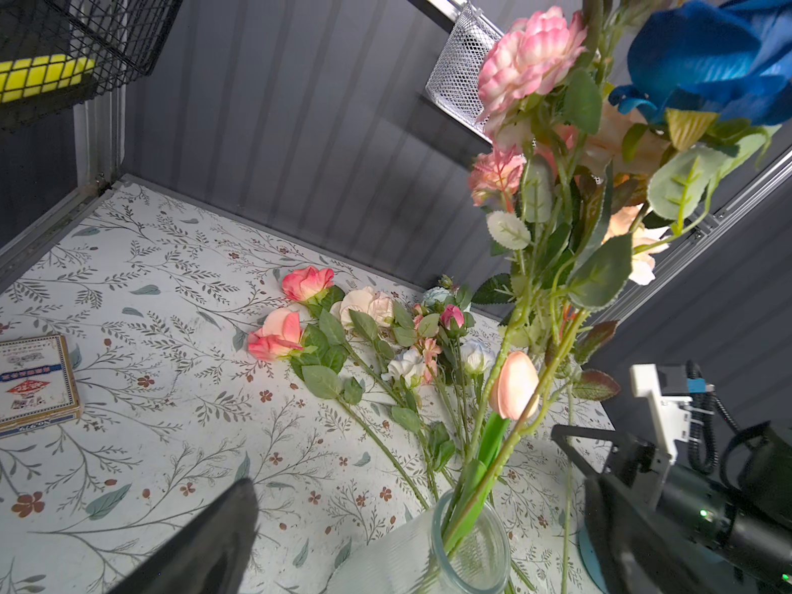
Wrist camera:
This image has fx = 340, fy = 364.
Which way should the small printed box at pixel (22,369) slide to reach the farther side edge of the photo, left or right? right
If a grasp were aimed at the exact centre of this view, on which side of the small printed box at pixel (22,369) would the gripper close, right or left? right
